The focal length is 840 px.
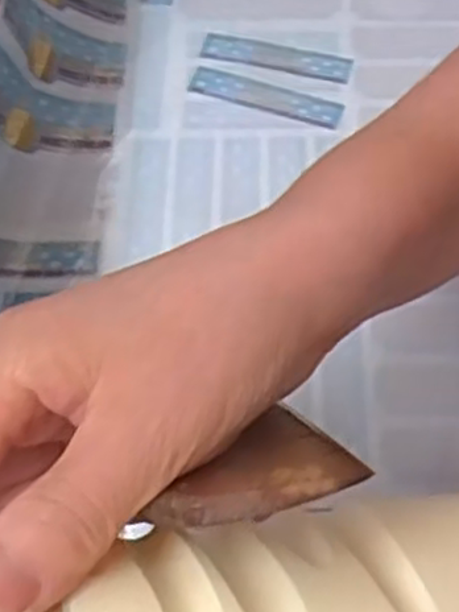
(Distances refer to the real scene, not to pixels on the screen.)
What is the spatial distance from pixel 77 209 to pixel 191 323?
220mm

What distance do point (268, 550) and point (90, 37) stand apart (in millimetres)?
323

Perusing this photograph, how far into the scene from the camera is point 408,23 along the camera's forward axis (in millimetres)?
459

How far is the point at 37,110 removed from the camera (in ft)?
1.427

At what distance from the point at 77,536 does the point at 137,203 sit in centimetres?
24.2

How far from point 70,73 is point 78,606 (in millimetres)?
312

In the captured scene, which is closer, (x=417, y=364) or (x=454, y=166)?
(x=454, y=166)

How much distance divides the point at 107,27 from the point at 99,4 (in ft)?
0.044

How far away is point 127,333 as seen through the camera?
0.214 metres

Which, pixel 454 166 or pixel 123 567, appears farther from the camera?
pixel 454 166

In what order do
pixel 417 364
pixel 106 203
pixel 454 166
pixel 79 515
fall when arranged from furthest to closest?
pixel 106 203, pixel 417 364, pixel 454 166, pixel 79 515

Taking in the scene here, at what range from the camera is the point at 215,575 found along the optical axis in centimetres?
21.8

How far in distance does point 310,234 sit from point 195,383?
53 mm

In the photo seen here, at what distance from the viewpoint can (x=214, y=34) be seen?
0.462m

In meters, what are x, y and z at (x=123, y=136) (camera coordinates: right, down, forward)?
(-0.055, -0.089, 0.436)

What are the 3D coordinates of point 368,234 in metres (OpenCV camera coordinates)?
(0.040, -0.021, 0.234)

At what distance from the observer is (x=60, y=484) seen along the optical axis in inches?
8.04

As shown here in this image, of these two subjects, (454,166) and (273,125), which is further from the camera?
(273,125)

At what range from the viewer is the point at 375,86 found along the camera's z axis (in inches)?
17.34

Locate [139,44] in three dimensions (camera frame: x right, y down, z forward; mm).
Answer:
(-50, -147, 461)

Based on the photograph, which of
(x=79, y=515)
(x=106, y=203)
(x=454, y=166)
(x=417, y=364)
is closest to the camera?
(x=79, y=515)

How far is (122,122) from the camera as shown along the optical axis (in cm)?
44.1

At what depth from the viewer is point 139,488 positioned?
0.678ft
